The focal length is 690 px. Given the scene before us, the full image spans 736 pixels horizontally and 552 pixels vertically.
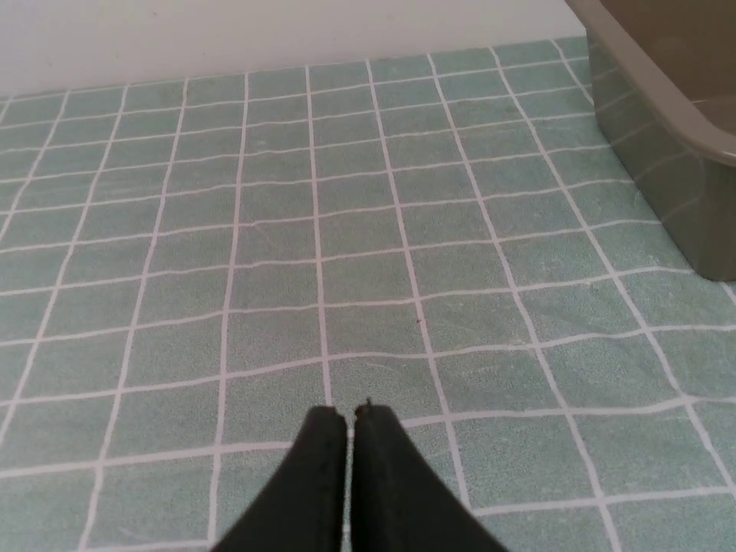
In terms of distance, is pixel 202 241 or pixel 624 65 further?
pixel 202 241

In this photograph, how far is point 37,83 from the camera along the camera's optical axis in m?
0.545

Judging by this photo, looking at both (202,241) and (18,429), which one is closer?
(18,429)

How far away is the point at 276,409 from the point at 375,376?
0.148ft

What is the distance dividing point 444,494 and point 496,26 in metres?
0.512

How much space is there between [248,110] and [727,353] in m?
0.342

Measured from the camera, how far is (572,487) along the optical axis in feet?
0.848

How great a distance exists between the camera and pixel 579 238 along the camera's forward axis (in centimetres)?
36.6

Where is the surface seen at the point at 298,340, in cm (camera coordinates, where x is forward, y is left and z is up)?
(32.2, 3.2, -3.0)

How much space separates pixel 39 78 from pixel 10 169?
121 millimetres

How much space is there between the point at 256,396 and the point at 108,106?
0.318m

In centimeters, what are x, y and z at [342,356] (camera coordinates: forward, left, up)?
(31.3, 1.2, -3.6)

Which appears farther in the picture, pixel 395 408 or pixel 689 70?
pixel 689 70

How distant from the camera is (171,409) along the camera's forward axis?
11.64 inches

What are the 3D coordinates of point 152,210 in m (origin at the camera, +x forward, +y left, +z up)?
(0.411, 0.129, 0.039)

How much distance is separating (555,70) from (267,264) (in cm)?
27.4

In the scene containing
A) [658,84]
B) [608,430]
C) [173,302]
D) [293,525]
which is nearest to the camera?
[293,525]

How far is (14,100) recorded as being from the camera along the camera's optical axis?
0.539 m

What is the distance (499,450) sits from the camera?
27.1 centimetres

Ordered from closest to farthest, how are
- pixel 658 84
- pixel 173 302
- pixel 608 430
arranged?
pixel 608 430 < pixel 658 84 < pixel 173 302

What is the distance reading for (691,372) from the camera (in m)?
0.296

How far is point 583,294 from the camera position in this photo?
0.334 meters

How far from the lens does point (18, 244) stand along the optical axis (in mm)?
393
